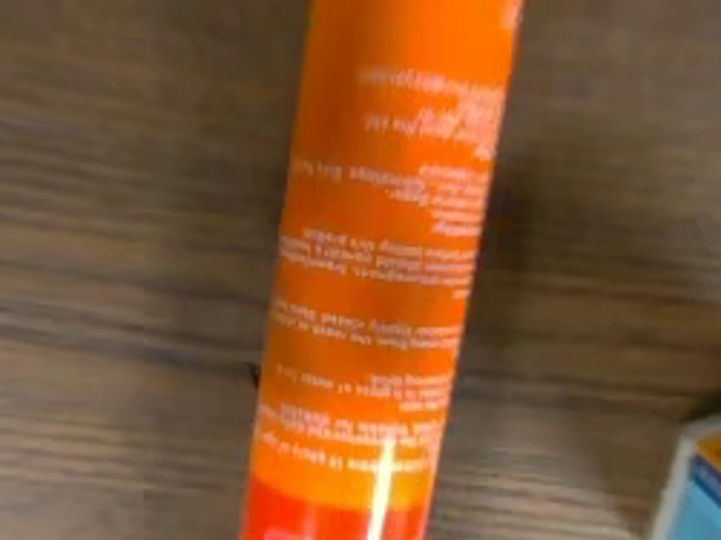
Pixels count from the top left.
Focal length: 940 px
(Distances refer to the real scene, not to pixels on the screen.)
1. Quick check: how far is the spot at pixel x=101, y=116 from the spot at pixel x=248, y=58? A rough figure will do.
Approx. 2 cm
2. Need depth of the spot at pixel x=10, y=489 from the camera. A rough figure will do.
Approx. 15 cm
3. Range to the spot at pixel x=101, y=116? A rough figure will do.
Approx. 14 cm
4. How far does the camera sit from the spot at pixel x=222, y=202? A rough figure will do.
Approx. 14 cm
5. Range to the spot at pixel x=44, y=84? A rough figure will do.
Approx. 14 cm
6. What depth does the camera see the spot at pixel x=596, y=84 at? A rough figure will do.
Approx. 14 cm
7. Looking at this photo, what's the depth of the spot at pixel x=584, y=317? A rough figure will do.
Approx. 15 cm
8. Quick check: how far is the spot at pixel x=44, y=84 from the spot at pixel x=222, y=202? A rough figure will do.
Approx. 3 cm
